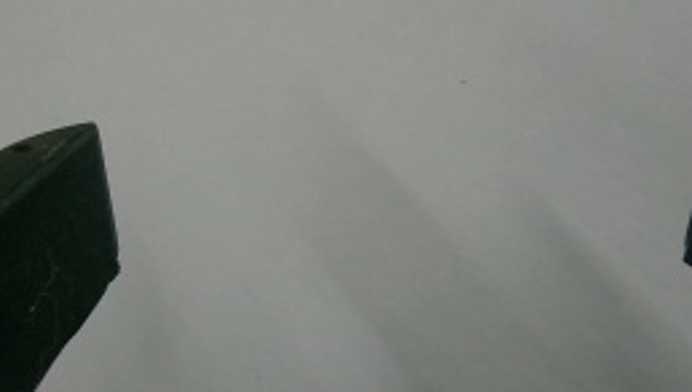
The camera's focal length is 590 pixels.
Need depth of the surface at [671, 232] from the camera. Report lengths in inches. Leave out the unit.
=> 5.1
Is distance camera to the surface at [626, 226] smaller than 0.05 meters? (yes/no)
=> no
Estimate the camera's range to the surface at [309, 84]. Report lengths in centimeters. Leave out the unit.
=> 16.1
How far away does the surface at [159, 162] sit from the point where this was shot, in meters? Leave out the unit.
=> 0.160
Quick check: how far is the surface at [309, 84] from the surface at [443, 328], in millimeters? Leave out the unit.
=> 74
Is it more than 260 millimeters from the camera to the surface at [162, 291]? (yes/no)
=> no
